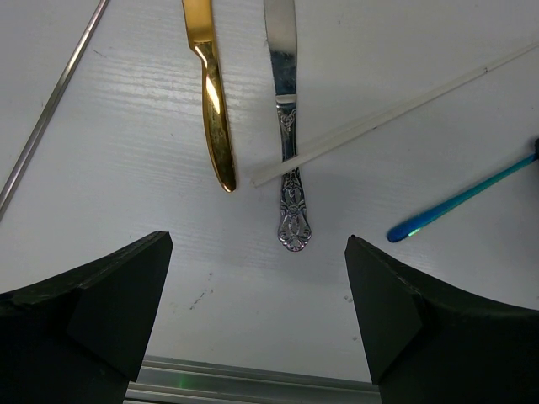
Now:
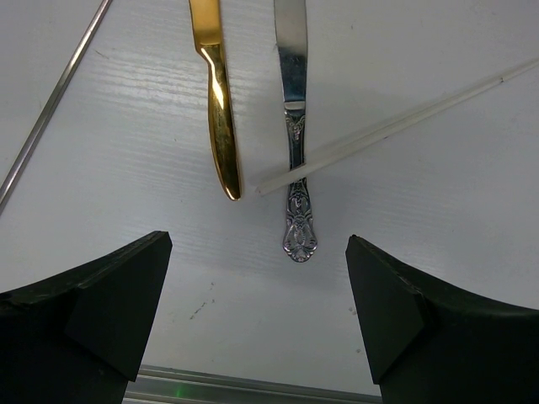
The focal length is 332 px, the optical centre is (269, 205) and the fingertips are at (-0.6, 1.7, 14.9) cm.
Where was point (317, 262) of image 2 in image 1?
[311, 251]
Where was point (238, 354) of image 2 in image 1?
[238, 344]
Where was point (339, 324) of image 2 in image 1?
[336, 313]
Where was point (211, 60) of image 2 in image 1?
[204, 57]
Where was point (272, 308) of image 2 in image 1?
[269, 298]
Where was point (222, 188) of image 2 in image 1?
[218, 181]
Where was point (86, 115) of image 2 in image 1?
[85, 113]
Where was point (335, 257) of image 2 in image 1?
[329, 246]
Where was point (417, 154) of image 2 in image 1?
[405, 144]
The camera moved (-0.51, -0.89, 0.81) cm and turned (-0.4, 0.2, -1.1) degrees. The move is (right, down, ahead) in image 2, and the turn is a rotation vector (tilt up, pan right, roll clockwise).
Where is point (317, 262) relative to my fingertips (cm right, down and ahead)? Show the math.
Same point in image 1: (311, 251)
Lens distortion: small
With the camera's turn undone = (311, 251) rotated by (0.4, -0.2, 1.1) degrees = (309, 249)
Parallax in y = 249 - 262 = -13 px
Pixels from centre = 249 - 205 = 44 px
Depth = (focal length * move down - pixels from centre * move ahead) / parallax = (332 * (-0.89) - 44 * 0.81) / (-13) = (-295.48 - 35.64) / (-13) = -331.12 / (-13) = 25.5 cm
Right of the camera = (x - centre x) * depth / focal length = (317 - 269) * 25.5 / 332 = 3.7 cm
Down from the camera = (y - centre y) * depth / focal length = (262 - 205) * 25.5 / 332 = 4.4 cm
From the fingertips = (right, down, depth) - fingertips = (3.7, 4.4, 25.5) - (-0.6, 1.7, 14.9) = (4.3, 2.7, 10.6) cm
If I closed now, would that point be between the fingertips? no
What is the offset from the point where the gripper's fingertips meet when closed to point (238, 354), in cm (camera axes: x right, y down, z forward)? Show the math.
Same point in image 1: (238, 344)
Lens distortion: small, but the parallax is too slight for a reliable depth
Estimated depth: about 28.6 cm
Right of the camera: about -2.7 cm
Down from the camera: about 13.0 cm
From the fingertips = (right, down, depth) - fingertips = (-2.7, 13.0, 28.6) - (-0.6, 1.7, 14.9) = (-2.1, 11.3, 13.7) cm
If I closed now, would that point be between the fingertips? no
